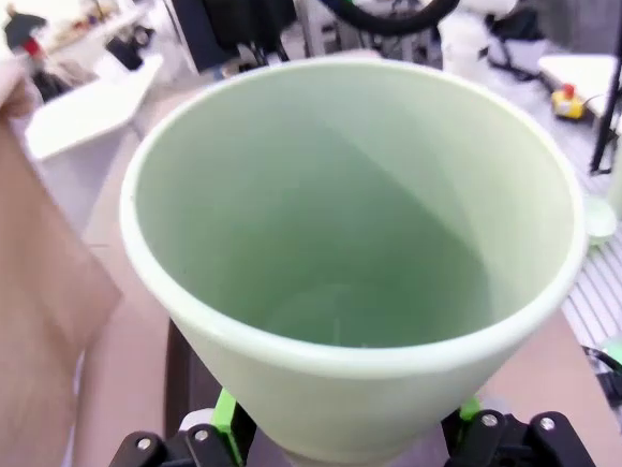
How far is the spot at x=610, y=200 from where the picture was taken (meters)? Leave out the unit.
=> 0.599
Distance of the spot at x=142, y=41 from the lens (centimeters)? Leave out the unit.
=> 23.8
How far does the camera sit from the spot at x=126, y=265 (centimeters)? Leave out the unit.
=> 54.4
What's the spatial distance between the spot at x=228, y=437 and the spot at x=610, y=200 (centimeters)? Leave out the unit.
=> 79.6
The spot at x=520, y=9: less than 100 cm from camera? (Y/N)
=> N
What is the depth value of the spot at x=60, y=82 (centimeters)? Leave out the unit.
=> 274.6
